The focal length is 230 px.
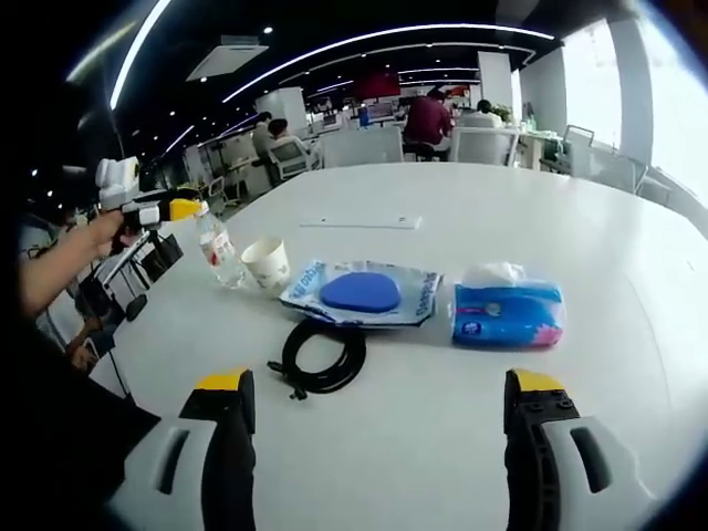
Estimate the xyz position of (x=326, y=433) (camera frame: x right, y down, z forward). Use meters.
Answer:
(-0.046, 0.170, 0.198)

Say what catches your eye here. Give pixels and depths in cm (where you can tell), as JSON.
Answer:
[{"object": "thin white strip", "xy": [363, 222], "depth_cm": 55.4}, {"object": "white worktop", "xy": [620, 276]}, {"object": "blue tissue pack", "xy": [507, 313], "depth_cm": 23.5}, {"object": "paper cup", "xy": [267, 267], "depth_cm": 34.0}, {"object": "clear water bottle", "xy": [220, 250]}, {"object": "coiled black cable", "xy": [323, 356]}]

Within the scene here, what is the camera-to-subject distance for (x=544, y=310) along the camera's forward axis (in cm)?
21.6

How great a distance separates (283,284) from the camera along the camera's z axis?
38.1 centimetres

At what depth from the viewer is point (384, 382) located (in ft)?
0.79

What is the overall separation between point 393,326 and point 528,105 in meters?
5.11

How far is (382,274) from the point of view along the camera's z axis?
1.185 ft

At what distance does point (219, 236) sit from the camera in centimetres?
35.8

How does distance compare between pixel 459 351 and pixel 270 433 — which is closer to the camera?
pixel 270 433

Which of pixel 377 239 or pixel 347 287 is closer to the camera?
pixel 347 287

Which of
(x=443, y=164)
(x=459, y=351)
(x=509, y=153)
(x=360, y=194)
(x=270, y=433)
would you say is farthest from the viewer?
(x=509, y=153)

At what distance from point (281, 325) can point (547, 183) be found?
1.01m

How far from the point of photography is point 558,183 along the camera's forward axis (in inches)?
27.45

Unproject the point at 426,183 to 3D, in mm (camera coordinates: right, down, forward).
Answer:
(190, -297, 751)

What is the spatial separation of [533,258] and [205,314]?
0.64 meters

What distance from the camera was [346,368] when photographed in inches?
9.91

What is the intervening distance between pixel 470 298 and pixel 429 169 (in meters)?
0.79

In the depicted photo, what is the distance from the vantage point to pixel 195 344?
1.017ft
